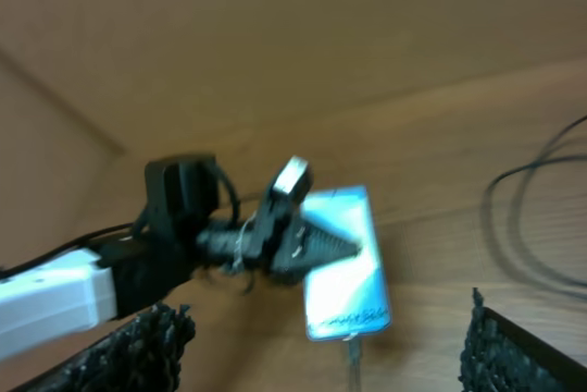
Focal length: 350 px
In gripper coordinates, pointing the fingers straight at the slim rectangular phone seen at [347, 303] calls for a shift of 1 in to the right and 7 in down.
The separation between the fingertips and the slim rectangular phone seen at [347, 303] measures 10 in.
